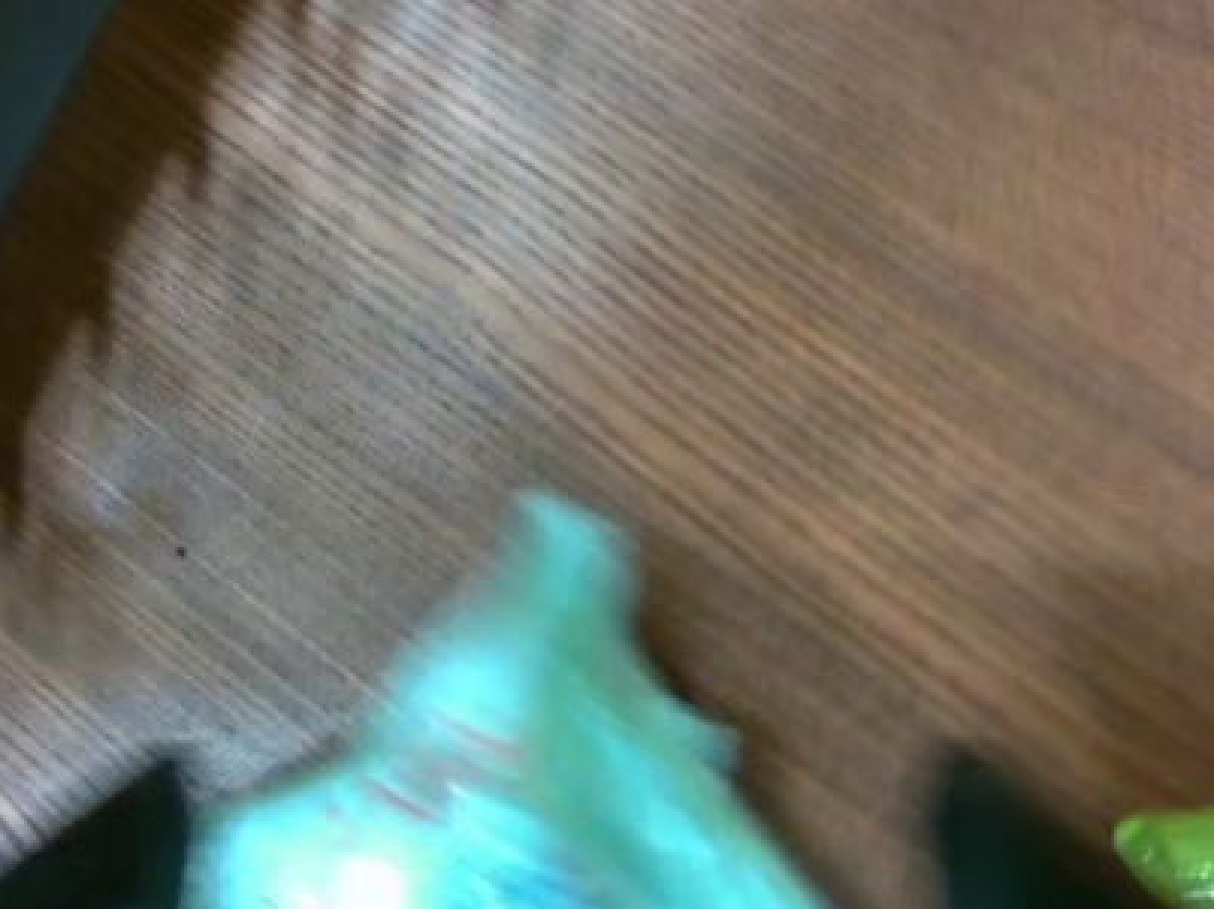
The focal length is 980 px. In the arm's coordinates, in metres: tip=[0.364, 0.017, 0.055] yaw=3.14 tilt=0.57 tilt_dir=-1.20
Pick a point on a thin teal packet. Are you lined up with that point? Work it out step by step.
Thin teal packet: at (523, 850)
Spot straight below the gripper: (650, 690)
Error right in the image ≈ -0.017 m
Error up in the image ≈ -0.022 m
Image right, in the arm's axes = (cos(yaw), sin(yaw)) = (cos(3.14), sin(3.14)) = (-1.000, 0.002)
Image up, in the arm's axes = (-sin(yaw), cos(yaw)) = (-0.002, -1.000)
Move = error right × image right + error up × image up = -0.017 × (-1.000, 0.002) + (-0.022) × (-0.002, -1.000) = (0.017, 0.022) m
New position = tip + move = (0.364, 0.017) + (0.017, 0.022) = (0.381, 0.039) m
Distance to move = √(0.017² + 0.022²) = 0.028 m
Lined up (within 0.02 m)? 0.028 ≥ 0.02, so no
